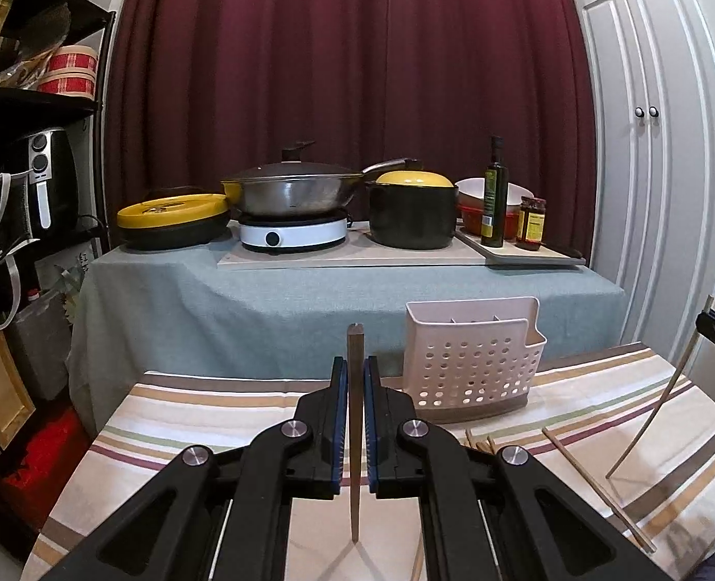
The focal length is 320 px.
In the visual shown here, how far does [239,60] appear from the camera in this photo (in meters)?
0.810

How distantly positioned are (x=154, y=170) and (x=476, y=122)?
1145 millimetres

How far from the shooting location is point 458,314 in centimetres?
39.5

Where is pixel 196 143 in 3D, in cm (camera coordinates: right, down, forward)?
(-56.0, -50.9, 91.6)

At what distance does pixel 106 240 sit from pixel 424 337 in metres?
1.004

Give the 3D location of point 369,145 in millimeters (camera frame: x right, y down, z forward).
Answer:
(43, -499, 1012)

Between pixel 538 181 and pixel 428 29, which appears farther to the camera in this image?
pixel 538 181

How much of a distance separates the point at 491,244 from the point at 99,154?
1.170 m

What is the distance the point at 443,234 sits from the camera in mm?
727

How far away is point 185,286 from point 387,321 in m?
0.394

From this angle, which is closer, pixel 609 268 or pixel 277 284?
pixel 277 284

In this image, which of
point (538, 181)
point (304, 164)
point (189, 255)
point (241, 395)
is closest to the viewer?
point (241, 395)

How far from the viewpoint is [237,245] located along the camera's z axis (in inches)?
28.70

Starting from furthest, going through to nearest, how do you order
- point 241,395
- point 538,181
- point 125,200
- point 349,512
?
point 538,181, point 125,200, point 241,395, point 349,512

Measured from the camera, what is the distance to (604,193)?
92.4cm

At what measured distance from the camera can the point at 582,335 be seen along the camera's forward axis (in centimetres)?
61.7

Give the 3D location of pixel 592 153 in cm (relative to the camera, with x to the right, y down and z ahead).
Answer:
(83.9, -48.7, 82.8)

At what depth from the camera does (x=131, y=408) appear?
36.7 centimetres

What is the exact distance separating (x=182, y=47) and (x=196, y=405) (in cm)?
115.3

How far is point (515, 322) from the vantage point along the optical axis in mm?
334

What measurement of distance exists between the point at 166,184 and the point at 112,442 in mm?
931

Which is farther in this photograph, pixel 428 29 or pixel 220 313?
pixel 428 29

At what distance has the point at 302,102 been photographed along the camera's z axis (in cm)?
91.4
